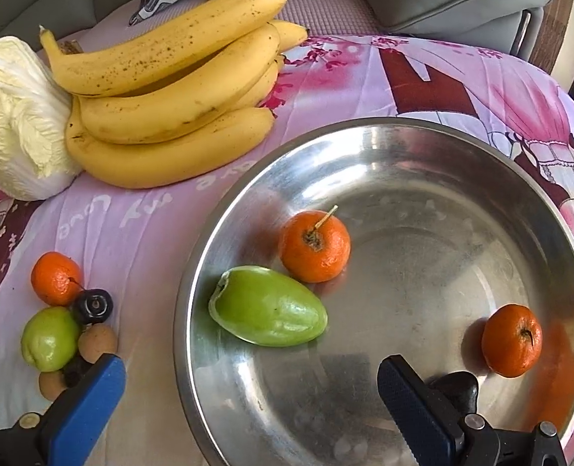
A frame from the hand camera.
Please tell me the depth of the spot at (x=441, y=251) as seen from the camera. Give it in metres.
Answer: Roughly 0.163 metres.
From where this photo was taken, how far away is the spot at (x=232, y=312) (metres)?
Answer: Around 0.129 metres.
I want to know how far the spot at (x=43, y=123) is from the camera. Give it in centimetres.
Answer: Roughly 16.4 centimetres.
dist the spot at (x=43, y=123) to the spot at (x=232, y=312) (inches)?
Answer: My estimate is 7.9 inches.
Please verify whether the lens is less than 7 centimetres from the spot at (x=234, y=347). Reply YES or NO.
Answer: NO
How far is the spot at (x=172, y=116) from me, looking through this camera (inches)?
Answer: It's 6.9 inches away.
